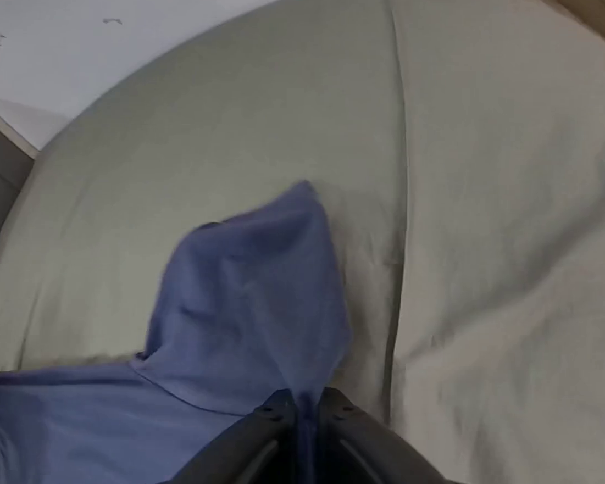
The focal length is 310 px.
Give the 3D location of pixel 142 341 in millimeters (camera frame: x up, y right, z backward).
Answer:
(-87, -144, -247)

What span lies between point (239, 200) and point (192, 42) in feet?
2.018

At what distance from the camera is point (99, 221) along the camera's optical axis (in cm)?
37.2

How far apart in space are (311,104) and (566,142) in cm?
25.8

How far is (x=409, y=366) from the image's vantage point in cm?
17.0

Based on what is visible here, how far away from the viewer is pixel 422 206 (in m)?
0.219

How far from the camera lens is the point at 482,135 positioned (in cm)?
23.1

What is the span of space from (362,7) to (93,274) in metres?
0.575

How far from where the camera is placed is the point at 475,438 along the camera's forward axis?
0.136 meters

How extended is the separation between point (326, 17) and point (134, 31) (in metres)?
0.539

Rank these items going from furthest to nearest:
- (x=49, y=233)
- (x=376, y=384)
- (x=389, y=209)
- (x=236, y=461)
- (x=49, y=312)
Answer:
(x=49, y=233), (x=49, y=312), (x=389, y=209), (x=376, y=384), (x=236, y=461)

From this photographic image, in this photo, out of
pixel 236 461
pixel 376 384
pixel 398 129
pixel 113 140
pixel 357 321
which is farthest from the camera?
pixel 113 140

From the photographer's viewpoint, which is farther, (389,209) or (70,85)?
(70,85)

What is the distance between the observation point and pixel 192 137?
37.8 cm

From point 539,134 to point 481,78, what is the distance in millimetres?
94

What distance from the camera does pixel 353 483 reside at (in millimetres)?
64

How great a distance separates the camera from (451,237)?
200 millimetres

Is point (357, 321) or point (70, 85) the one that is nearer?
point (357, 321)

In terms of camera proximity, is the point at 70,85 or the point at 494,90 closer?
the point at 494,90

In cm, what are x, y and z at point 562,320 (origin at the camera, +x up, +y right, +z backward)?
(-4.6, 16.4, -14.7)

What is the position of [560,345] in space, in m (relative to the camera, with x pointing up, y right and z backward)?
(-0.060, 0.159, -0.141)

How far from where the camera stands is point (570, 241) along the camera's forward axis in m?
0.166

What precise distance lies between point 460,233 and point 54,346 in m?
0.452
